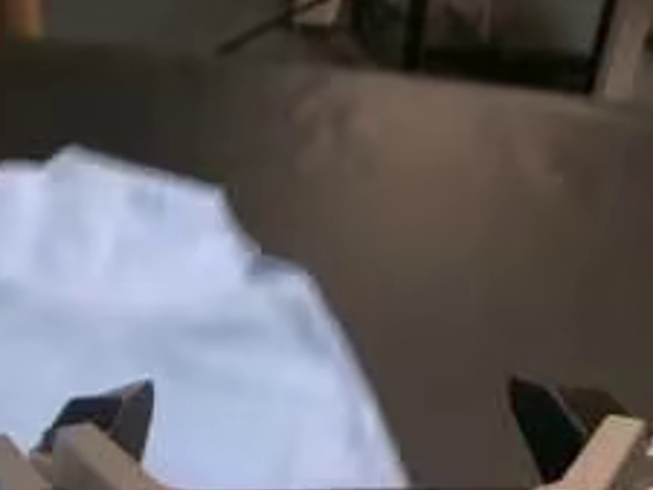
Operator: Quick one: depth of the point at x=309, y=163? Answer in metres.
Robot: 0.56m
Operator: From the camera, how far is the point at x=648, y=7? Answer in metres.
Robot: 1.69m
Operator: What distance is the point at x=532, y=13 from the camera at? Answer in metres.
Robot: 3.02m
